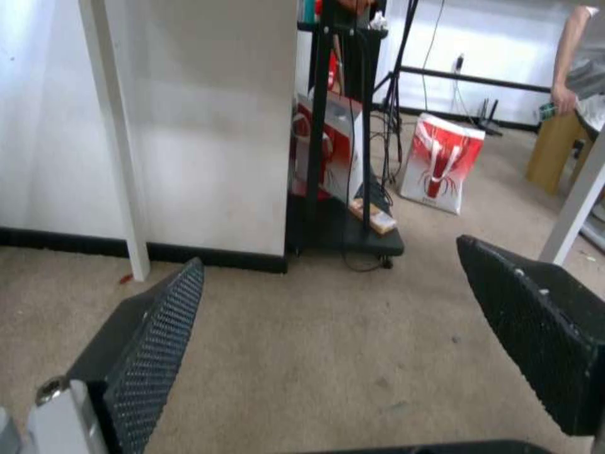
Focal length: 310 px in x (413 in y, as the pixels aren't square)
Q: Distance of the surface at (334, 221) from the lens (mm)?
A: 1133 mm.
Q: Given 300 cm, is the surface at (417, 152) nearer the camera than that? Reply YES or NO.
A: YES.
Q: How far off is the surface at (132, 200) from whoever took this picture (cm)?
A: 81.6 cm.
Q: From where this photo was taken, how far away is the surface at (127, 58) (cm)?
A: 75.4 cm.
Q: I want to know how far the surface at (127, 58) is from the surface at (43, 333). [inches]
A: 21.5 in.
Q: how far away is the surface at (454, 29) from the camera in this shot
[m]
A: 2.636 m.
